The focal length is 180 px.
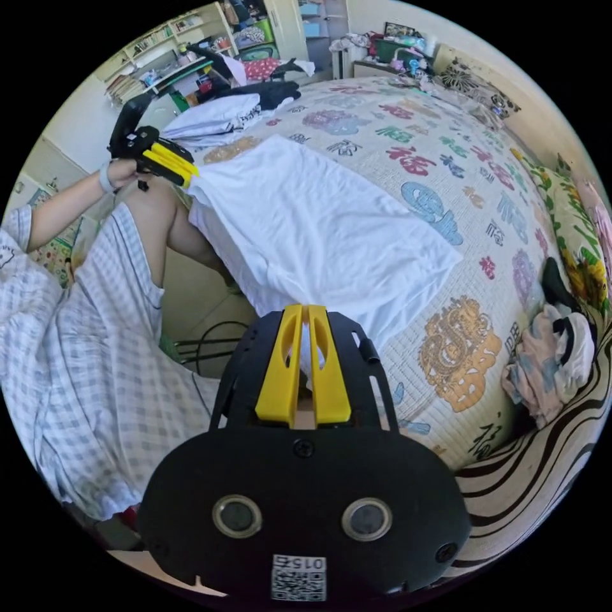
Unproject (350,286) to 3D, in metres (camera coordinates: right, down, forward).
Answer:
(0.065, -0.031, 0.244)

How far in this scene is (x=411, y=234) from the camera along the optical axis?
24.6cm

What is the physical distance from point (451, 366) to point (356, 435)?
10.49 inches

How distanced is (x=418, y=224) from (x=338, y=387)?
0.31 m

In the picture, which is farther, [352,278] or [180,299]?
[180,299]

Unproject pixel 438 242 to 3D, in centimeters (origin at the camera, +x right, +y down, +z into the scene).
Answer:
(22.5, -11.1, 24.1)

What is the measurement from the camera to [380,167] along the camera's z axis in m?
0.27

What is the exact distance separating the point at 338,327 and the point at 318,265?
0.582ft

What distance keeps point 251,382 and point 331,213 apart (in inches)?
11.06

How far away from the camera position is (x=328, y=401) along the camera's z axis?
62 mm

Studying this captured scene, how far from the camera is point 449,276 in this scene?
231 millimetres

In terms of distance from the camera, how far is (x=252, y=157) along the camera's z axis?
0.31 meters

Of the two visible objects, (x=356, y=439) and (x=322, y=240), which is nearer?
(x=356, y=439)

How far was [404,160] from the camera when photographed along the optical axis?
27.1 centimetres

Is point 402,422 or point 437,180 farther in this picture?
point 437,180

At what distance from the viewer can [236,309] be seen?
2.455 ft

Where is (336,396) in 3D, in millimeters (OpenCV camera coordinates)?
(12, 34, 63)

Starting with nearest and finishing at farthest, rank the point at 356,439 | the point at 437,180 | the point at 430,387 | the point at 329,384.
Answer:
1. the point at 356,439
2. the point at 329,384
3. the point at 430,387
4. the point at 437,180

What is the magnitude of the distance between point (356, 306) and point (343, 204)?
17.5 centimetres

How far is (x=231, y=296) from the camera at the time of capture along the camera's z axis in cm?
75.8

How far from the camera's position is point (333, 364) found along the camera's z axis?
0.249 ft

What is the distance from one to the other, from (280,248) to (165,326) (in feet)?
2.96

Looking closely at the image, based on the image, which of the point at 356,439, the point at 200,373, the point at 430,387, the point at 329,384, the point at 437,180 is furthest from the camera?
the point at 200,373
